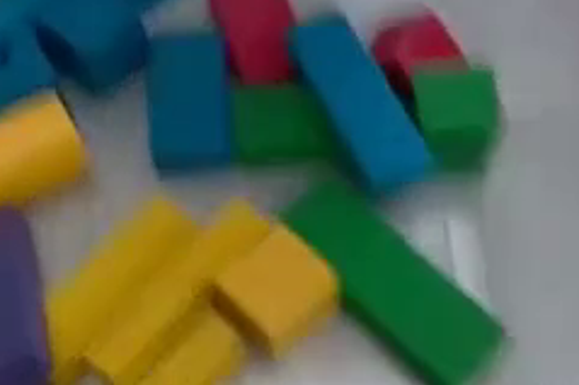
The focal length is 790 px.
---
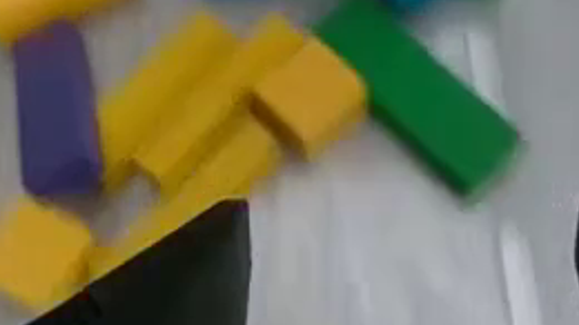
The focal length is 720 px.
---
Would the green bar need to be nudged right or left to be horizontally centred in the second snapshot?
Left
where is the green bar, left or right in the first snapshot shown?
Right
